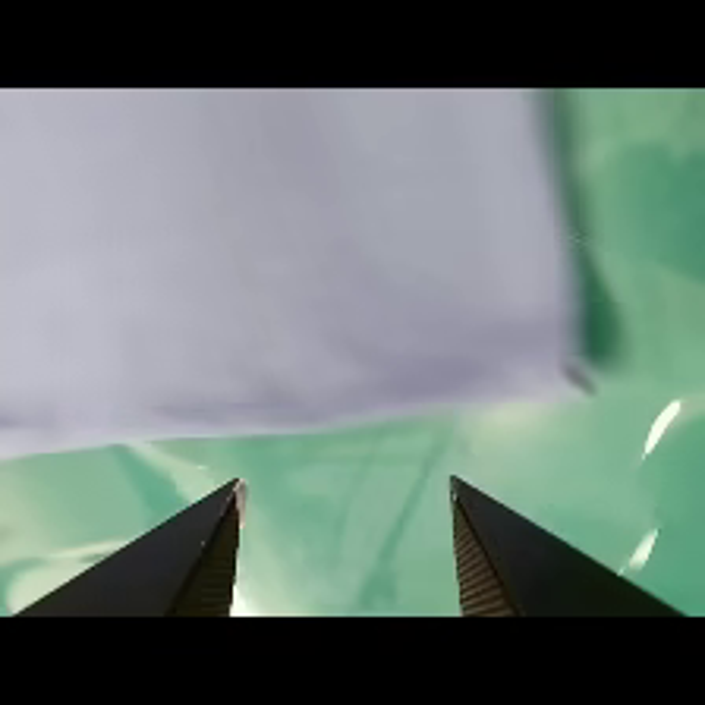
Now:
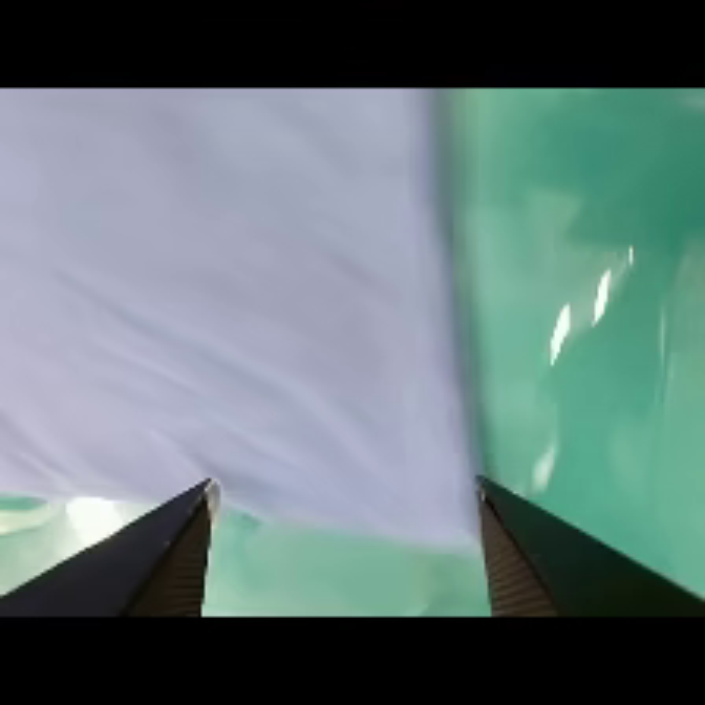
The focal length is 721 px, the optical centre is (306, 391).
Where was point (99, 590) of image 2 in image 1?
on the gripper
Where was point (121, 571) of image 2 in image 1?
on the gripper
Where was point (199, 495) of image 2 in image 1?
on the gripper
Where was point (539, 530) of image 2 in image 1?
on the gripper
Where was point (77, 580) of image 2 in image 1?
on the gripper
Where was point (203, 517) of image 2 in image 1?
on the gripper
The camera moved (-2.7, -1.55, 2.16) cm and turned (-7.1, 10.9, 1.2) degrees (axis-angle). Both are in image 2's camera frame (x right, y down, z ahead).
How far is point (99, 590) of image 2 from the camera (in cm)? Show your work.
Match in image 1: it moves with the camera, so can't triangulate
Depth ~ 11.1 cm
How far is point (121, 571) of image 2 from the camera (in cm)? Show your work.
Match in image 1: it moves with the camera, so can't triangulate
Depth ~ 11.7 cm
